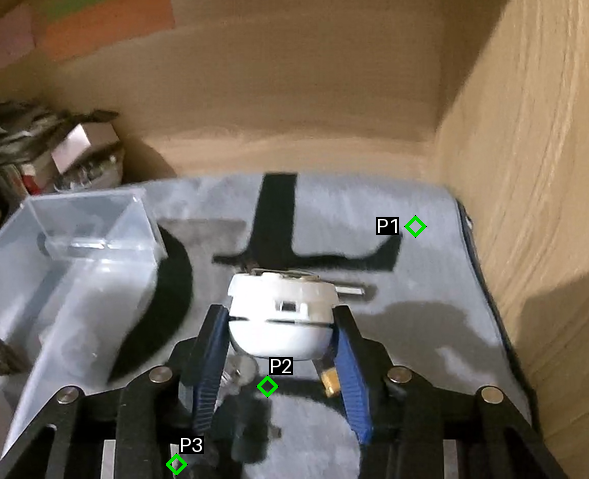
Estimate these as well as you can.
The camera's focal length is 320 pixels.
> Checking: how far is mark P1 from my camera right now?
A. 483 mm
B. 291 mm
B.
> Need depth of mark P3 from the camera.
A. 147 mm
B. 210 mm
A.
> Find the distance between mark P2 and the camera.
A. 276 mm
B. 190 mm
B.
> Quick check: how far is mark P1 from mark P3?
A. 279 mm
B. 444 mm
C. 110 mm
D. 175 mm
A.
